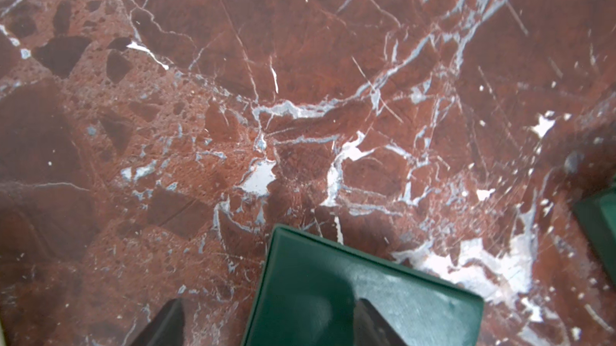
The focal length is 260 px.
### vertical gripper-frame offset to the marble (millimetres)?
Up by 56 mm

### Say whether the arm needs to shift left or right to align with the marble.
Left

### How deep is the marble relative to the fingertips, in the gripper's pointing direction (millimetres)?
83 mm

